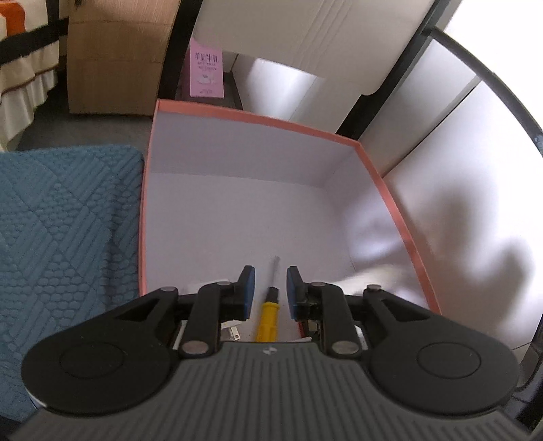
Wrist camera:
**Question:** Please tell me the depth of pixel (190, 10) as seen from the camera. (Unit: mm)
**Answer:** ~163 mm.

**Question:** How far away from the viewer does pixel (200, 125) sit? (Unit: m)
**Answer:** ~0.254 m.

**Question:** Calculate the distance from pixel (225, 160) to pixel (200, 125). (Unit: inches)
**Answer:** ~2.6 in.

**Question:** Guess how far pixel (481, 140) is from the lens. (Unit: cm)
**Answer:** ~23.5 cm.

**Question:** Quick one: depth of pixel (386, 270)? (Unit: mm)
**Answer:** ~312 mm.

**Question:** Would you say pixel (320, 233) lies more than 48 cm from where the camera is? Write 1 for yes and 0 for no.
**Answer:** 0

